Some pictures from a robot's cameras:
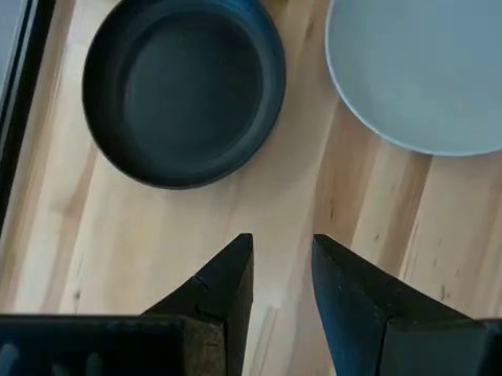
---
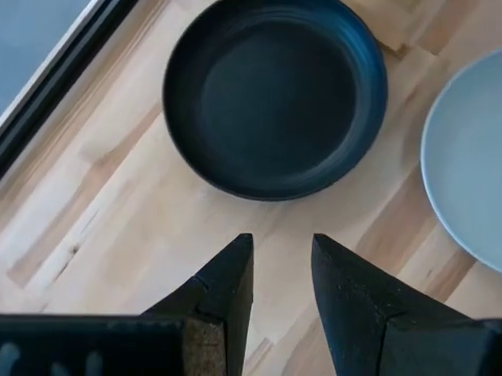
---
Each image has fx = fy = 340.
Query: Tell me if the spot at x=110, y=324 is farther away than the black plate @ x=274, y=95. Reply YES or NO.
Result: NO.
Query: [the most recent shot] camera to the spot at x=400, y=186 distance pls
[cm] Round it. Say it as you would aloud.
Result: Thirty centimetres.
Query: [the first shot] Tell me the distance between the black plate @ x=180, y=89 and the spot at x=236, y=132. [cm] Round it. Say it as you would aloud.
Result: Seven centimetres.
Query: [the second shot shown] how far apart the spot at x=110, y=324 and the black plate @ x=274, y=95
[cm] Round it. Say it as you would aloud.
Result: Thirty centimetres.
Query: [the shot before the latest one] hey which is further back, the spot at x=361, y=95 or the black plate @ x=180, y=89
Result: The black plate @ x=180, y=89.
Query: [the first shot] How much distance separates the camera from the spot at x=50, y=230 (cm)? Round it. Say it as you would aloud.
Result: Thirty-six centimetres.
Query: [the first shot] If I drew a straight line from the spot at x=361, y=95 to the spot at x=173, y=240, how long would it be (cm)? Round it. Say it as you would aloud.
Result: Twenty-two centimetres.
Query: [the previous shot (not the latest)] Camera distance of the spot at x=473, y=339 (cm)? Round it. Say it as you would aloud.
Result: Four centimetres.
